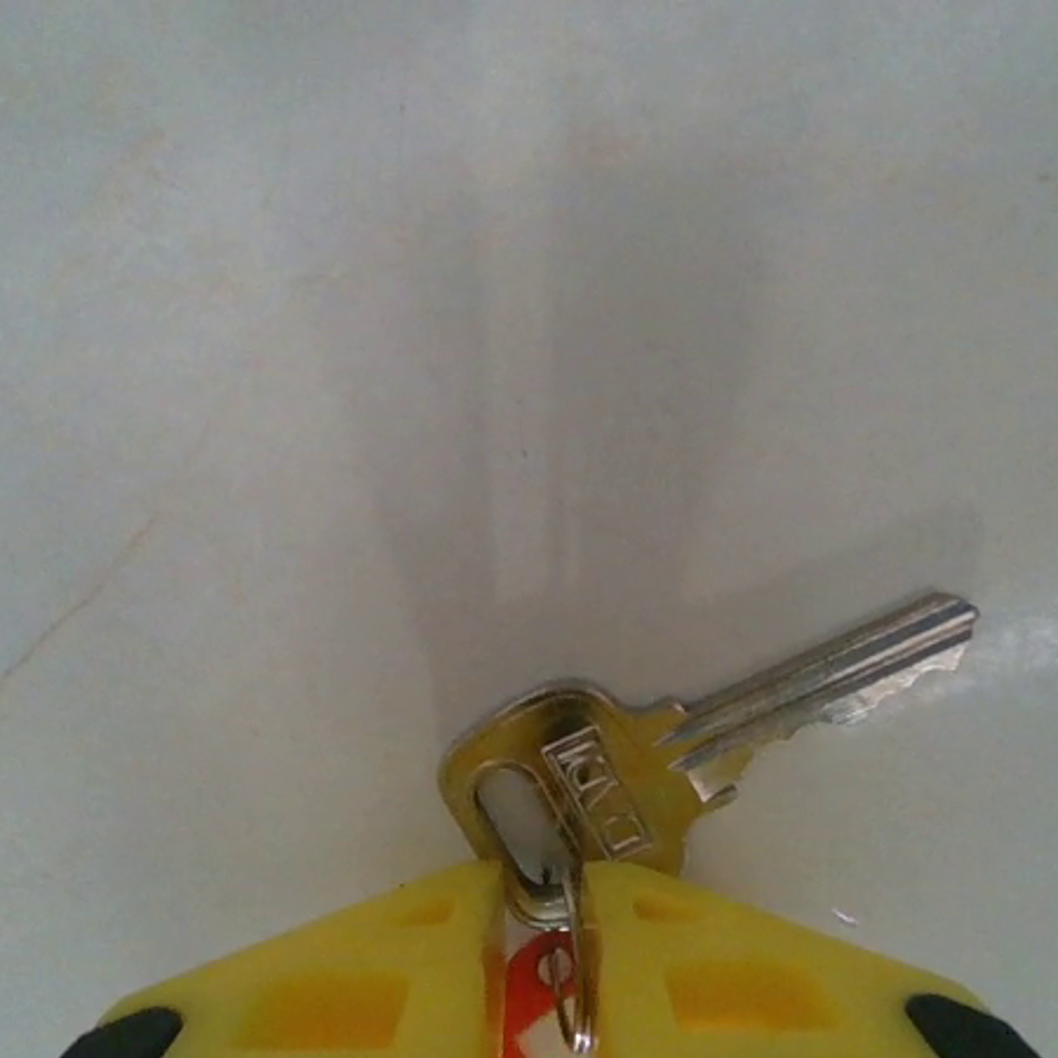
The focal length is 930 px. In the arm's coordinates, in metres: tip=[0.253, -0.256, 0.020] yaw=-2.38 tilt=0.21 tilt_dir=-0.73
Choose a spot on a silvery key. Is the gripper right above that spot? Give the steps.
Silvery key: pixel (645, 777)
Where the gripper would land: (543, 907)
Offset right in the image ≈ 0.010 m
Offset up in the image ≈ 0.015 m
Image right, in the arm's axes = (cos(yaw), sin(yaw)) = (cos(-2.38), sin(-2.38)) = (-0.724, -0.690)
Image up, in the arm's axes = (-sin(yaw), cos(yaw)) = (0.690, -0.724)
Move = offset right × image right + offset up × image up = 0.010 × (-0.724, -0.690) + 0.015 × (0.690, -0.724) = (0.003, -0.018) m
Target = tip + move = (0.253, -0.256) + (0.003, -0.018) = (0.256, -0.274) m
Distance to move = √(0.003² + (-0.018)²) = 0.018 m
Lined up (within 0.02 m)? 0.018 < 0.02, so yes
